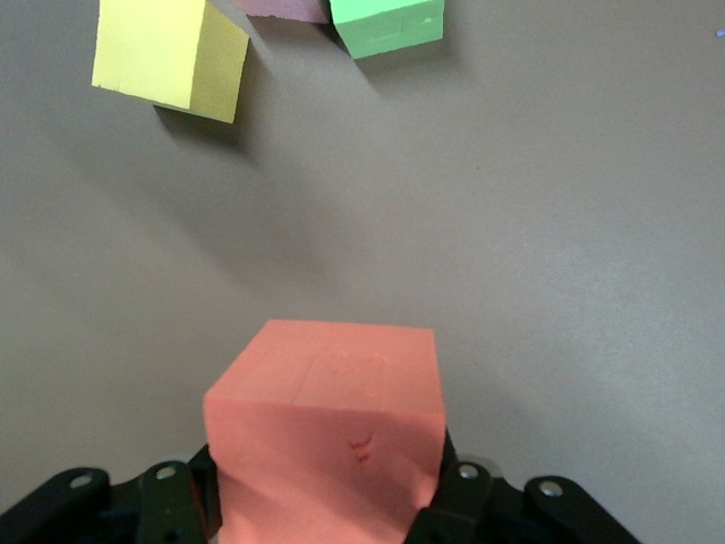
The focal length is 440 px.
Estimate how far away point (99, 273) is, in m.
0.349
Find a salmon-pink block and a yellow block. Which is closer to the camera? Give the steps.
Salmon-pink block: at (325, 416), depth ≈ 10.9 cm
Yellow block: at (172, 53), depth ≈ 24.9 cm
Compare the depths: 10.9 < 24.9
Closer to the camera: salmon-pink block
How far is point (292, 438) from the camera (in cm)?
11.2
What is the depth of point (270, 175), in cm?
31.6
